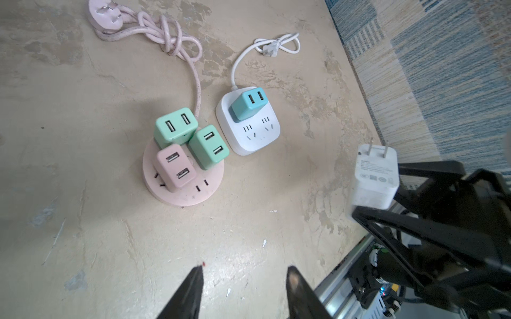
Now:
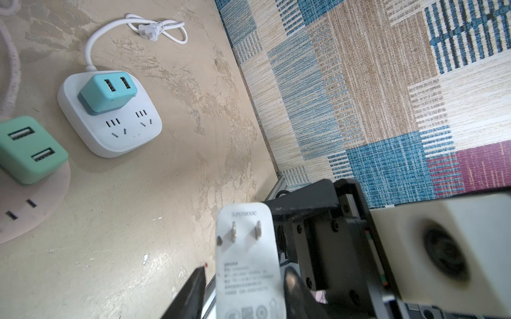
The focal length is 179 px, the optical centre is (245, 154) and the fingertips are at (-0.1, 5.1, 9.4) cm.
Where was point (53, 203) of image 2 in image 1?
[216, 184]
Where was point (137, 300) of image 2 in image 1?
[258, 275]
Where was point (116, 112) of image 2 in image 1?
[250, 119]
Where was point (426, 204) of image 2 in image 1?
out of view
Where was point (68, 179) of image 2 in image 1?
[223, 169]
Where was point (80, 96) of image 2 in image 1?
[230, 109]
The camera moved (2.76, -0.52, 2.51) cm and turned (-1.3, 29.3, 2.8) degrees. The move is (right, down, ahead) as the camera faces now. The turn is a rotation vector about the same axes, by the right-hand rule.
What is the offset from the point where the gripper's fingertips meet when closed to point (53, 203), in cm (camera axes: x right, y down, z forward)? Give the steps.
Same point in image 1: (216, 184)
Lens distortion: small
With the camera's turn undone = (216, 184) rotated by (1.3, -29.3, -2.8) degrees = (105, 191)
Disparity in x = 105 - 53 = 52 px
Pixels from centre = 105 - 245 = -140 px
Depth = (focal length * move right - pixels from centre * move ahead) / disparity = (179 * 2.76 - (-140) * 2.51) / 52 = (494.04 - (-351.4)) / 52 = 845.44 / 52 = 16.3 cm
Right of the camera ≈ -17.5 cm
Down from the camera ≈ 4.2 cm
Offset = (right, down, depth) - fingertips = (-17.5, 4.2, 16.3) - (-0.1, 5.1, 9.4) = (-17.4, -0.9, 6.9) cm
Between the fingers? no
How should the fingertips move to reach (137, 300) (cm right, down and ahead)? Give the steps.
Same point in image 1: (258, 275)
Lens distortion: small
With the camera's turn undone = (258, 275) rotated by (1.3, -29.3, -2.8) degrees = (168, 281)
Disparity in x = 168 - 137 = 31 px
Pixels from centre = 168 - 245 = -77 px
Depth = (focal length * move right - pixels from centre * move ahead) / disparity = (179 * 2.76 - (-77) * 2.51) / 31 = (494.04 - (-193.27)) / 31 = 687.31 / 31 = 22.2 cm
Right of the camera ≈ -13.4 cm
Down from the camera ≈ 17.1 cm
Offset = (right, down, depth) - fingertips = (-13.4, 17.1, 22.2) - (-0.1, 5.1, 9.4) = (-13.3, 12.0, 12.8) cm
Between the fingers? no
